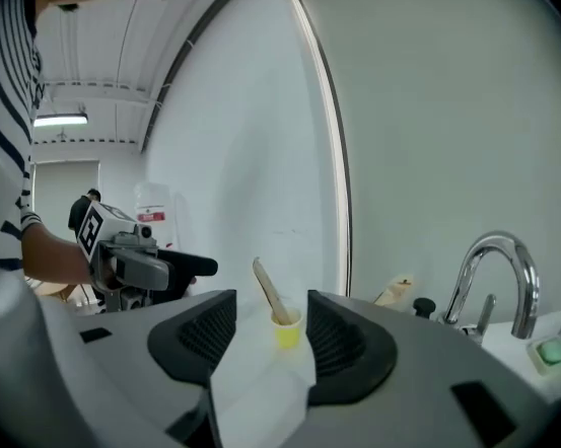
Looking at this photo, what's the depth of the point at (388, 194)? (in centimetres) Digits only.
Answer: 36.0
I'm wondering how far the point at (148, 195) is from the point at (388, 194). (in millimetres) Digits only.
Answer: 1225
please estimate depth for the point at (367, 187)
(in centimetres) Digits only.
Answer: 39.0
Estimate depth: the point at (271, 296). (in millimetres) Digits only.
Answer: 311
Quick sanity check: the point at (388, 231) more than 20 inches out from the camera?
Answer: No.
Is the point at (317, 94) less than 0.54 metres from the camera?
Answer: Yes.
